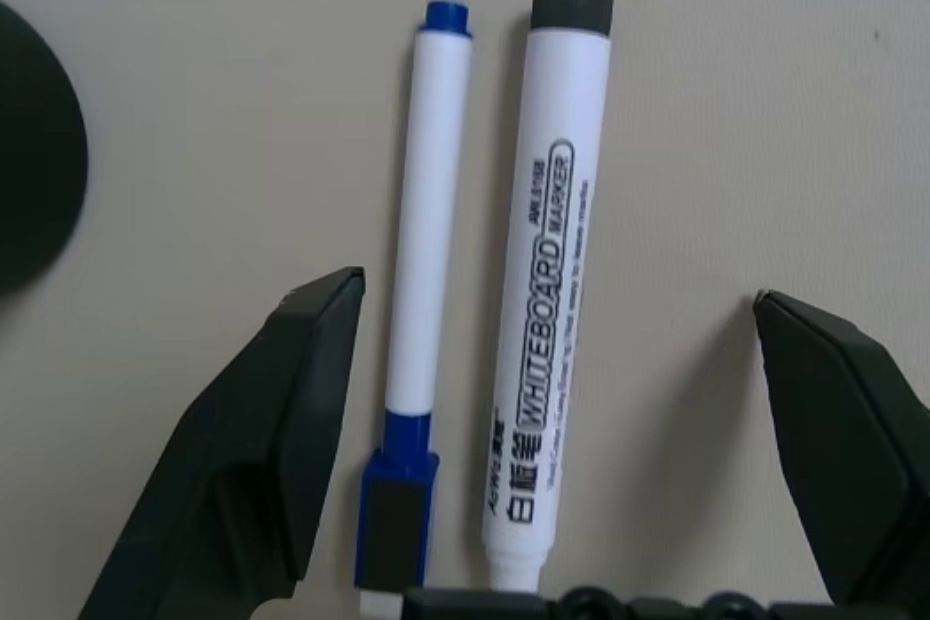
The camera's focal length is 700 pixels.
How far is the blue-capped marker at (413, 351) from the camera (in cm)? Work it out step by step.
Real size ≈ 12.2 cm
Edge pixels: (384, 618), (452, 2)
Size in the image = sqrt((452 - 384)^2 + (618 - 2)^2) = 620 px
Distance = focal length * real size / size in the image = 700 * 12.2 / 620 = 13.8 cm
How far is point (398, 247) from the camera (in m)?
0.134
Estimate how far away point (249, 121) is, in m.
0.132
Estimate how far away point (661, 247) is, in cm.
13.0
